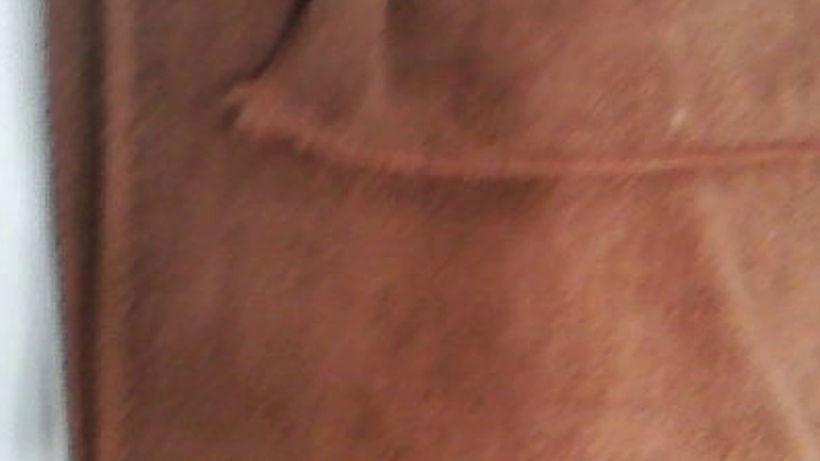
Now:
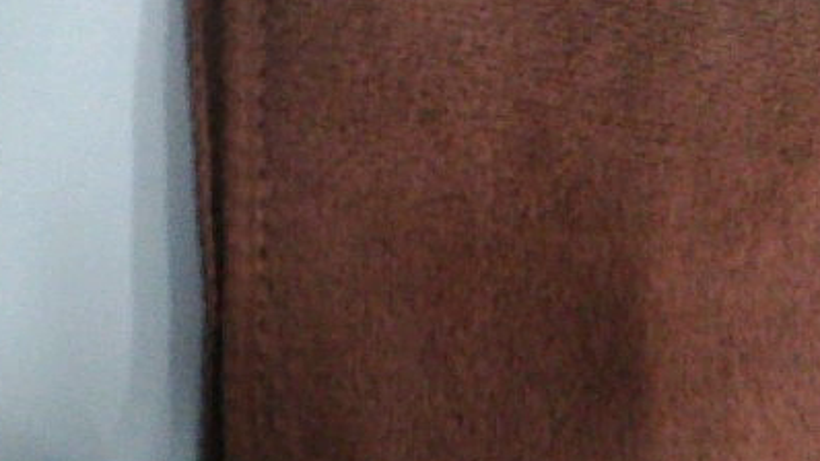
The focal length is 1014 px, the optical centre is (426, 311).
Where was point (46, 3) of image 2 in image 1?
out of view
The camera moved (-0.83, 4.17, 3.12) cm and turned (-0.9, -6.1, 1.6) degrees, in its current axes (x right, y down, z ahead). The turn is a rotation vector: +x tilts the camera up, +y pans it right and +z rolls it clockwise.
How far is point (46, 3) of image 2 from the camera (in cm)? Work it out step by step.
Match in image 1: out of view, so can't triangulate
Depth: about 11.7 cm
